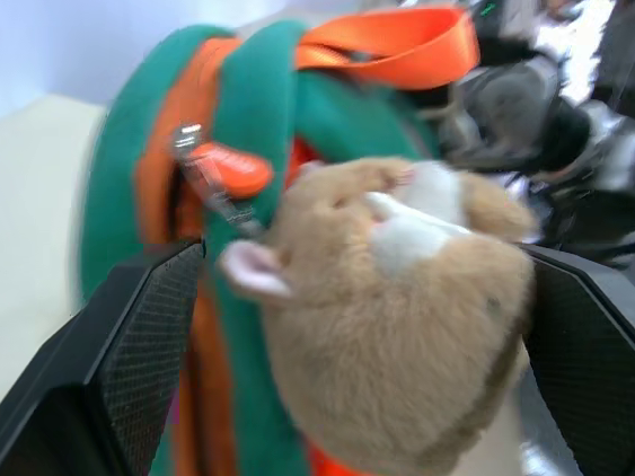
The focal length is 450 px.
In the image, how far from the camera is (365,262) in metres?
0.090

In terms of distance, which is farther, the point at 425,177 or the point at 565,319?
the point at 425,177

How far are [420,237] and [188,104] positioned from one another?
0.289 feet

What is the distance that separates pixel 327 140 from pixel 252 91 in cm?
2.7

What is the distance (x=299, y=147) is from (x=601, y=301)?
0.308ft

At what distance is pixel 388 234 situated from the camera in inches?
3.65

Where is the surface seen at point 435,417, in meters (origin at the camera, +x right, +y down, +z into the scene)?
(0.022, 0.034, 0.083)

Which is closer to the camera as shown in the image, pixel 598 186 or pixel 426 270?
pixel 426 270

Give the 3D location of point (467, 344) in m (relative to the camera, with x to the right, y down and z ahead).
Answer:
(0.027, 0.020, 0.082)

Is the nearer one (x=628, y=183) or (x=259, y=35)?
(x=259, y=35)

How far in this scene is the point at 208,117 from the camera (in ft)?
0.446

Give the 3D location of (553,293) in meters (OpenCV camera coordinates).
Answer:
(0.044, 0.010, 0.082)

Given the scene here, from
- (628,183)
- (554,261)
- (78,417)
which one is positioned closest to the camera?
(78,417)

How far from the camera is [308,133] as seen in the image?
0.463 ft

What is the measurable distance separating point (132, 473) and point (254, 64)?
0.378ft

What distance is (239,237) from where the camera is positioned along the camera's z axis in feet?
0.388

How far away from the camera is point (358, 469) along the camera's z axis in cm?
9.2

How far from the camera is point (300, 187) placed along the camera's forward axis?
0.367 ft

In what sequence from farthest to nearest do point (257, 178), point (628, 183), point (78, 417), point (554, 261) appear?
point (628, 183) > point (257, 178) > point (554, 261) > point (78, 417)

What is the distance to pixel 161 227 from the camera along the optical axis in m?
0.126

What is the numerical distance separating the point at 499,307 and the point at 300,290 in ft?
0.128

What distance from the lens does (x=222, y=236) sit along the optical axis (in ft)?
0.393

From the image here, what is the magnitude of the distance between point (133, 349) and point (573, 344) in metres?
0.071
